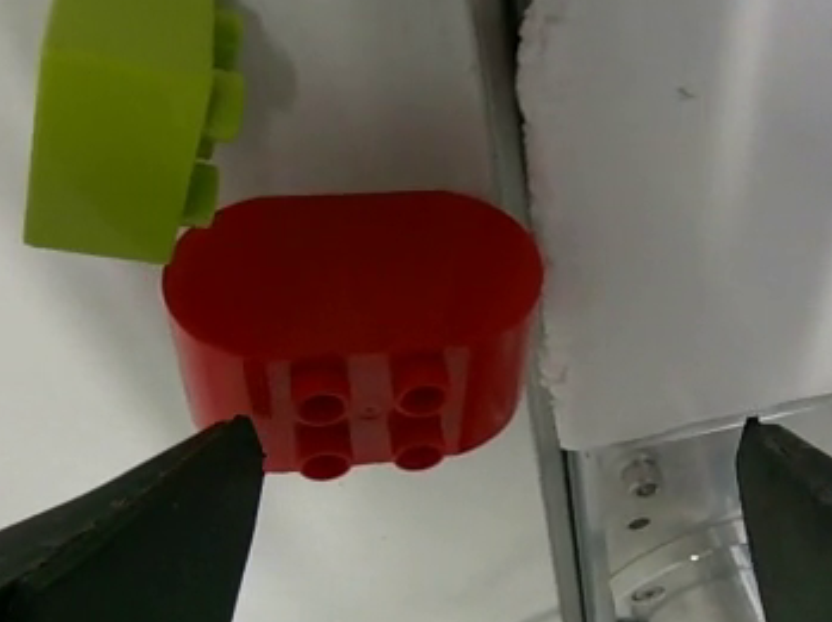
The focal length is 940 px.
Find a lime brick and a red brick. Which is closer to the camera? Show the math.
Lime brick: at (125, 94), depth ~ 11.3 cm
Red brick: at (356, 332), depth ~ 14.8 cm
Depths: 11.3 < 14.8
Closer: lime brick
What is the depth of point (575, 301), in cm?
19.4
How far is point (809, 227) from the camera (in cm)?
19.1
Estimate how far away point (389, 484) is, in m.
0.241
